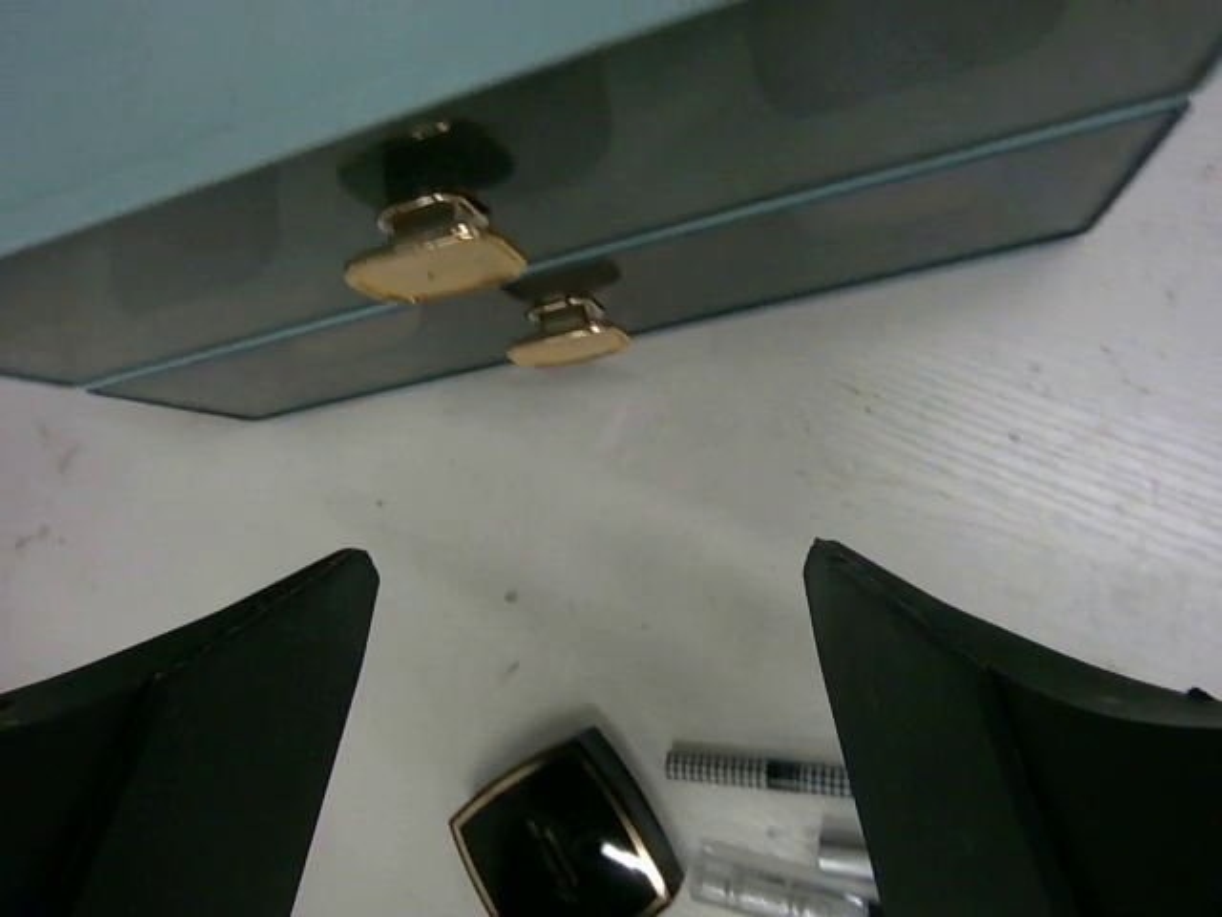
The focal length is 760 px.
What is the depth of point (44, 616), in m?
0.365
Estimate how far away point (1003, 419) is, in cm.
24.3
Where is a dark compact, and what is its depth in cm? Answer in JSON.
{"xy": [562, 839], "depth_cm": 25.7}
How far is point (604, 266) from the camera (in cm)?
21.0
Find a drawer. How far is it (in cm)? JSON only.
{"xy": [1041, 191], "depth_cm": 20.3}
